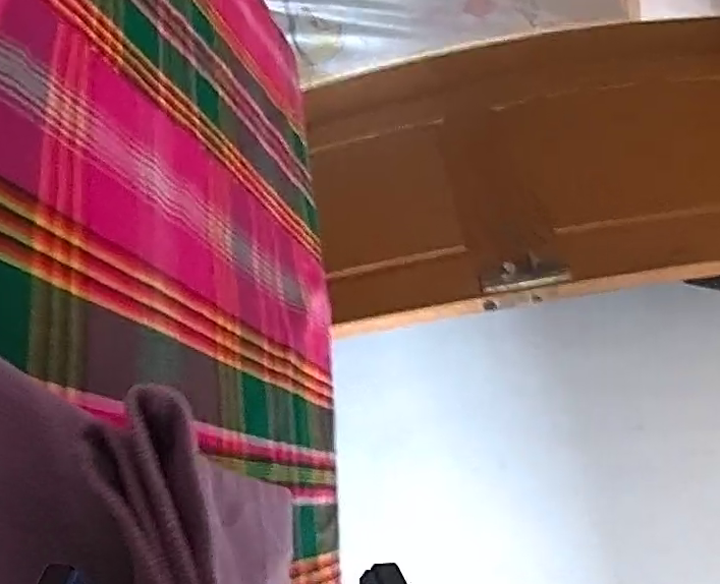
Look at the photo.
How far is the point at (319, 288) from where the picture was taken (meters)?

Maybe 0.54 m.

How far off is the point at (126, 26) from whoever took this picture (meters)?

It's about 0.31 m away.

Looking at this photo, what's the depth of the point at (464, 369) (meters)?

It's about 1.50 m away.

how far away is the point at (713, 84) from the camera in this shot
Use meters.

The camera is 1.50 m from the point at (713, 84).

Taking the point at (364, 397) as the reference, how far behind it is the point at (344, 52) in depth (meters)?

Roughly 0.43 m farther from the camera.

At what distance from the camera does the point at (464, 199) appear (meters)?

Looks like 1.44 m.

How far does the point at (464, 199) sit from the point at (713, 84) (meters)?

I'd say 0.86 m.

